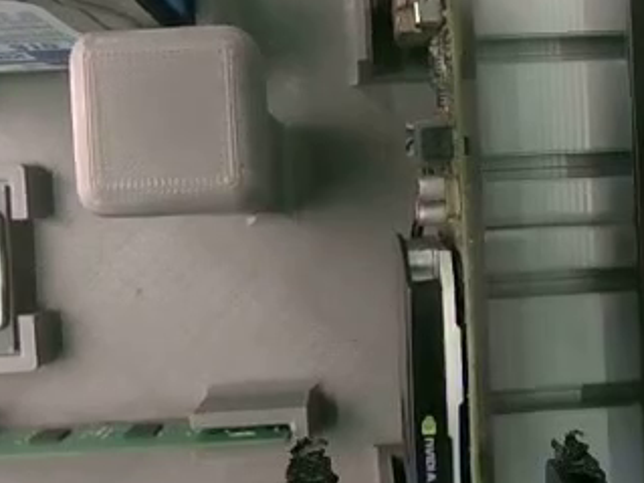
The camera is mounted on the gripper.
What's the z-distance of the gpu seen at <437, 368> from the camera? 18.7 cm.
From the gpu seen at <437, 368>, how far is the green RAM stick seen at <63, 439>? 13.1 cm.
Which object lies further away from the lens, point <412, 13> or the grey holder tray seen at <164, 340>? The grey holder tray seen at <164, 340>.
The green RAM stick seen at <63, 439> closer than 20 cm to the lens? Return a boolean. False
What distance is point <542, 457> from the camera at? 26.8 cm.
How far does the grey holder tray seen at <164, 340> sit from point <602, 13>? 18.4 cm.
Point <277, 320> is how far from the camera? 26.8 cm.
